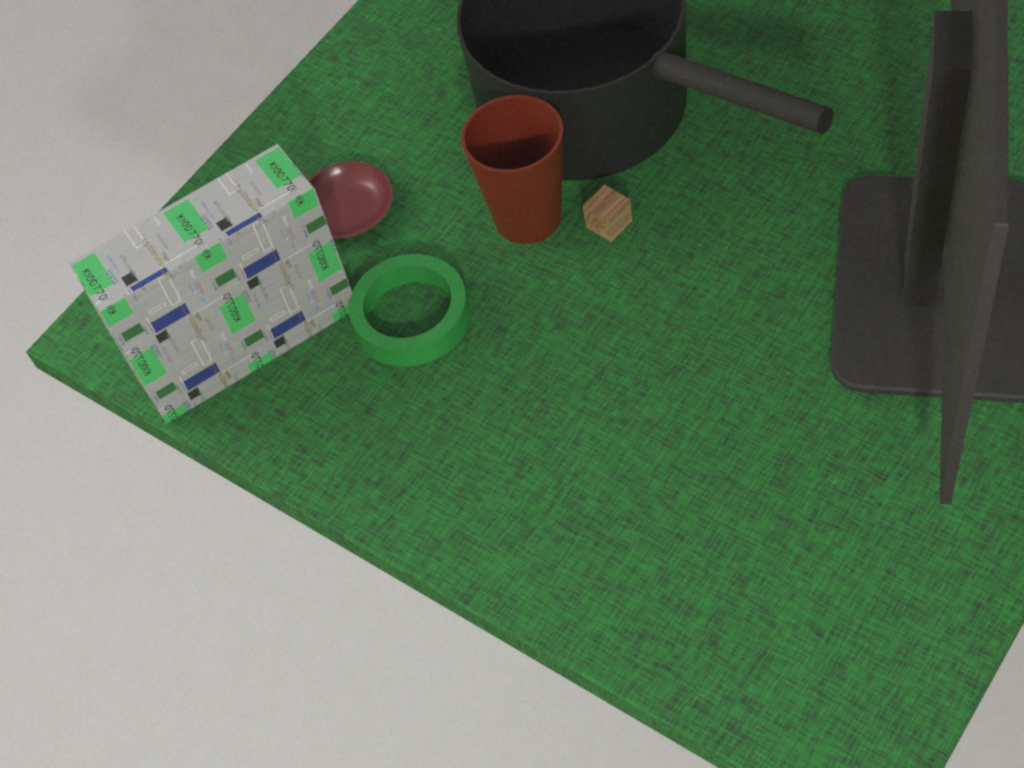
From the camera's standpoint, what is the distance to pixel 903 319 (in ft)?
4.177

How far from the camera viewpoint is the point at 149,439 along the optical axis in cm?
227.0

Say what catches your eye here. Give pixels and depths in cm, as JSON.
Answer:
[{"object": "pot", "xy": [599, 56], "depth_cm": 148.7}, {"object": "box", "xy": [218, 282], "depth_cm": 124.3}]

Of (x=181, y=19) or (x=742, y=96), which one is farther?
(x=181, y=19)

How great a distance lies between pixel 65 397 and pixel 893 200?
1.409 m

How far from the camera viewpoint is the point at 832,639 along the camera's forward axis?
1.142 meters

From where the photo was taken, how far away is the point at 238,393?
133.2 cm

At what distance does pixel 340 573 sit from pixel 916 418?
1057 millimetres

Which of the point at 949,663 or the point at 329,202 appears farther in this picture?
the point at 329,202

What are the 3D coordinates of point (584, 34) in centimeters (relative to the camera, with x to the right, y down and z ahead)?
(6.9, -33.4, 150.6)

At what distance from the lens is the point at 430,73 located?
1.510 m

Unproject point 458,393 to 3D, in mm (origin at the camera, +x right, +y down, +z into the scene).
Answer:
(-44, 8, 1303)

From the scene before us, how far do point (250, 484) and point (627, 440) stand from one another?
0.310 meters

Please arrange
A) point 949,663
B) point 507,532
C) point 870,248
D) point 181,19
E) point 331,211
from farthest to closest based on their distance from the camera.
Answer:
point 181,19 → point 331,211 → point 870,248 → point 507,532 → point 949,663

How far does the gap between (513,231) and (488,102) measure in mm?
113

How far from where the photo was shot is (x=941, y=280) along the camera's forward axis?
50.76 inches

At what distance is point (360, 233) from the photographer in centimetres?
139.0

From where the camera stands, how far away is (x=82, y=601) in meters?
2.137
